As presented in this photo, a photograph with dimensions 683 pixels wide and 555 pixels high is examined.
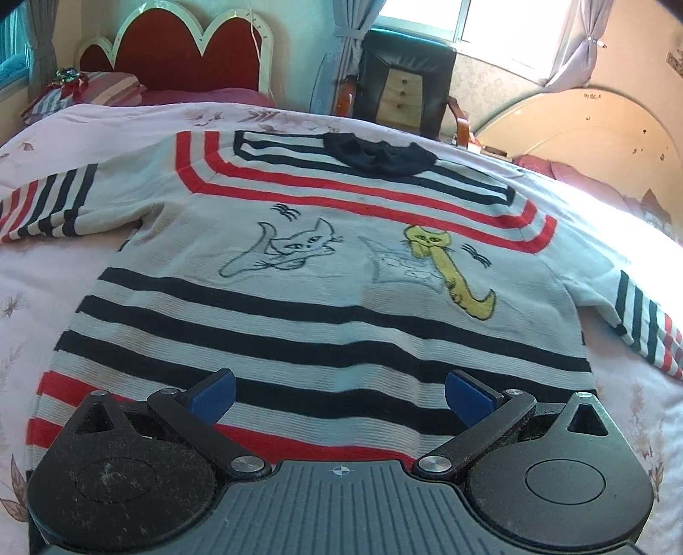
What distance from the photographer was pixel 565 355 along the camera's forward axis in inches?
8.95

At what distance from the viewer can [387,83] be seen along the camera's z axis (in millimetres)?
1258

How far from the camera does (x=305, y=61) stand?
51.97 inches

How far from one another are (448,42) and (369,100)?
0.566 metres

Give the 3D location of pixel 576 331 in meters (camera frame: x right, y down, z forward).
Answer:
(0.227, 0.034, 0.246)

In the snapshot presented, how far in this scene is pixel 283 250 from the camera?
26.3cm

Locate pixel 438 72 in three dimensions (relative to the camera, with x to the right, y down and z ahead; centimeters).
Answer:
(46.5, -106.4, 119.7)

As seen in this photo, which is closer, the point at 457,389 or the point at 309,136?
the point at 457,389

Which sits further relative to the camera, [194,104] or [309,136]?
[194,104]

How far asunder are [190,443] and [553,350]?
0.275m

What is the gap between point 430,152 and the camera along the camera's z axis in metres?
0.414

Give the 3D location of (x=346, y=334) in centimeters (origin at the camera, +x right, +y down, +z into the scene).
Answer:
(0.4, 2.6, 21.3)

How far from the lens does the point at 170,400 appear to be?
0.284ft

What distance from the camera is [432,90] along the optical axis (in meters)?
1.259

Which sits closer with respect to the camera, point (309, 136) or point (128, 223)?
point (128, 223)

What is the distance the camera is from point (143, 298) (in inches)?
8.26

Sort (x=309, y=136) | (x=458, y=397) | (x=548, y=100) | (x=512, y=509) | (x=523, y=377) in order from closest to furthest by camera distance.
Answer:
1. (x=512, y=509)
2. (x=458, y=397)
3. (x=523, y=377)
4. (x=309, y=136)
5. (x=548, y=100)

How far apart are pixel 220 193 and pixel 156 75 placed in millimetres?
1808

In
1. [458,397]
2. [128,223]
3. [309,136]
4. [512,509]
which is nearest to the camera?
[512,509]

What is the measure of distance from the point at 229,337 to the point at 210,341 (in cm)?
1.3

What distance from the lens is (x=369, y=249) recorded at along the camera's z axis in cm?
27.7

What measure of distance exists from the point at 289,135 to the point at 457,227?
25.9 cm

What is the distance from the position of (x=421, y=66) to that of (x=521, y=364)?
4.974ft
